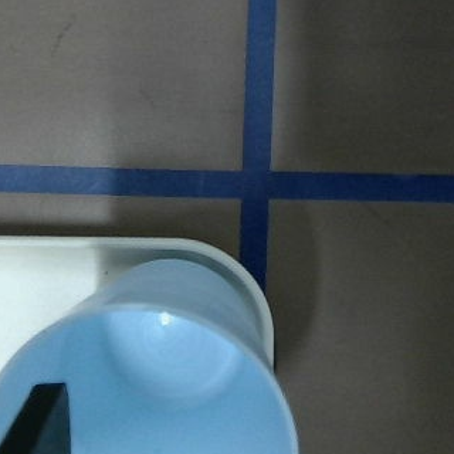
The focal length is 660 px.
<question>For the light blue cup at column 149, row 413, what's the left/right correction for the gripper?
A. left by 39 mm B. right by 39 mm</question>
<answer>A</answer>
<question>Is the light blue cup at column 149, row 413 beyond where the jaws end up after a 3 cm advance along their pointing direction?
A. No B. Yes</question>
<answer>B</answer>
